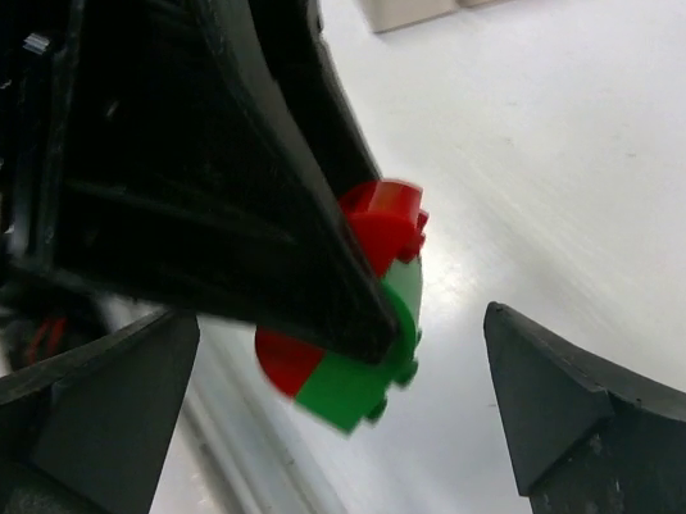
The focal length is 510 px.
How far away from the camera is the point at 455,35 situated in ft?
1.29

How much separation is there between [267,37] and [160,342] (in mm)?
85

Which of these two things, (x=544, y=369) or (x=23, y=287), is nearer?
(x=544, y=369)

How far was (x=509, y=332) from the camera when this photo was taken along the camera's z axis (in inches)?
4.89

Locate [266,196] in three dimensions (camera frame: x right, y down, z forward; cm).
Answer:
(-1.6, -1.3, 10.9)

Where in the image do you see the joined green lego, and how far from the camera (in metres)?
(354,385), 0.134 metres

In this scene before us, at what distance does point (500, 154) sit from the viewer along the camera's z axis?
1.128ft

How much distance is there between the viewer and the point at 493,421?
289 millimetres

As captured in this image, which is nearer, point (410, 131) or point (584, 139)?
point (584, 139)

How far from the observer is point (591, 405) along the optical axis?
8.0cm

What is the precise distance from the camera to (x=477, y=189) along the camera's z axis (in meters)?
0.34

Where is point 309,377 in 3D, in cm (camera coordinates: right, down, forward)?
(-0.9, 3.2, 13.5)

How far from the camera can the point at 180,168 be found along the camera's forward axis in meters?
0.11

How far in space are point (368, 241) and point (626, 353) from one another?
0.22m

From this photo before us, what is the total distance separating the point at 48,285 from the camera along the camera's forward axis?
42.3 cm

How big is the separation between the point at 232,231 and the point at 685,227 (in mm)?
282

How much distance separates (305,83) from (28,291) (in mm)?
378

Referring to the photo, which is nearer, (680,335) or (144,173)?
(144,173)
